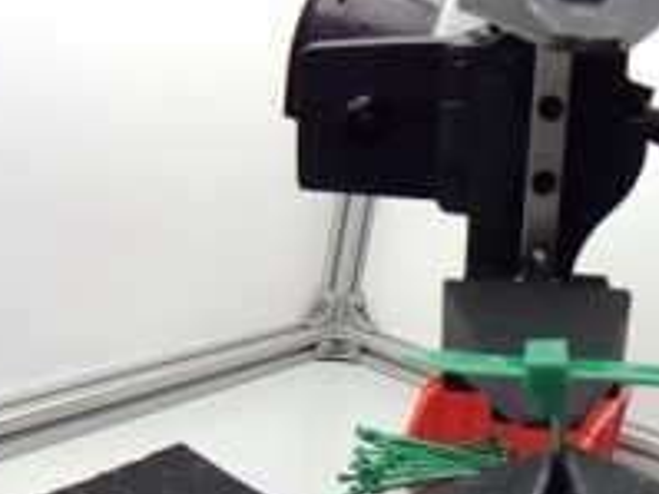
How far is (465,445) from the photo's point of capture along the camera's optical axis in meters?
0.671

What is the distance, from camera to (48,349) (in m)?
0.678

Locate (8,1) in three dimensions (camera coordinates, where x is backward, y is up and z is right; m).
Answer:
(-0.555, 0.193, -0.274)

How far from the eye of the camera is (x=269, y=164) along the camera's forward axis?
34.05 inches

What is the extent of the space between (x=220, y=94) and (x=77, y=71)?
0.598 ft

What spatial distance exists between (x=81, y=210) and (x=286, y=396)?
0.314 m

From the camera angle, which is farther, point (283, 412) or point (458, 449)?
point (283, 412)

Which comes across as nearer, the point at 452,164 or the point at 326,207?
the point at 452,164

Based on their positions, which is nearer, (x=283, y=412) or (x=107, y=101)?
(x=107, y=101)

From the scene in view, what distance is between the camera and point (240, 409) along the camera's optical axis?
0.781 metres

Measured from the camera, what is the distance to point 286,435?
739 millimetres

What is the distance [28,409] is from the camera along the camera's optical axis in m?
0.621

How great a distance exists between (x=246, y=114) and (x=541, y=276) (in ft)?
2.131

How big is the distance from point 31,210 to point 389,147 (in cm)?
50.5

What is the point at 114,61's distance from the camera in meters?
0.661

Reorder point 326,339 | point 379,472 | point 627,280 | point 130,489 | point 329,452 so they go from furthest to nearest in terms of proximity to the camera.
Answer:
1. point 326,339
2. point 627,280
3. point 329,452
4. point 130,489
5. point 379,472

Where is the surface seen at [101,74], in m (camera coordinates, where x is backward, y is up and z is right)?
(-0.654, 0.152, -0.215)

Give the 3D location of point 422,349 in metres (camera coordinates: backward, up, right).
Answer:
(-0.935, -0.129, 0.115)

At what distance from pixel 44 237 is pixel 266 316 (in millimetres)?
342

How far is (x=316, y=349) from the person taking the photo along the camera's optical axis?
0.961m

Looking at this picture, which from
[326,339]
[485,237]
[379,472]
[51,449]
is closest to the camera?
[485,237]

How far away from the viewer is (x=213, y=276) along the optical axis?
2.759ft
